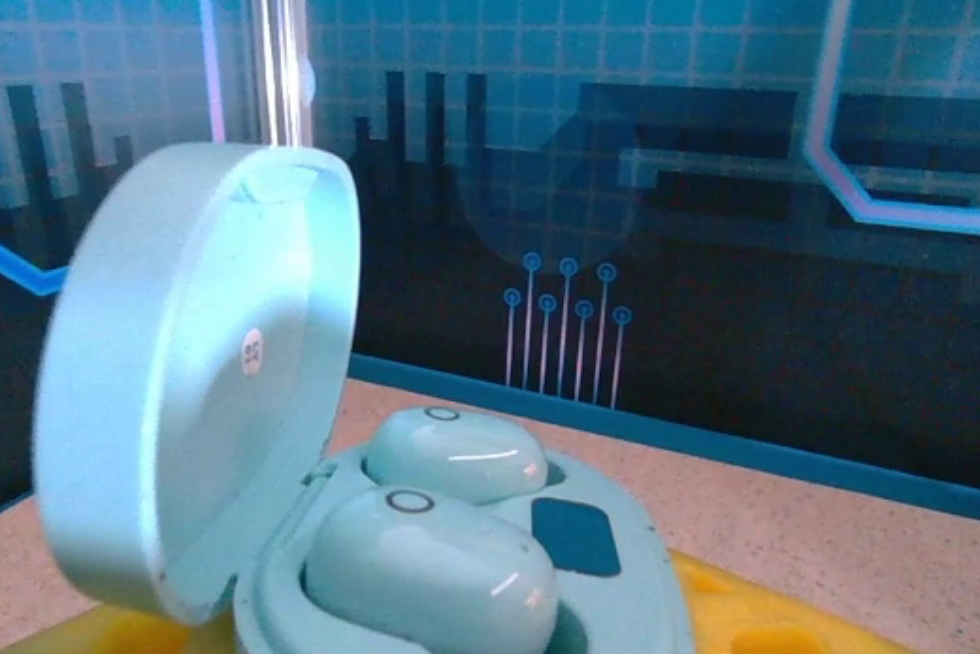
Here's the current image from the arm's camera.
the earbud near (406,562) span (cm) = 2
camera depth of the case near (193,372) (cm) = 7
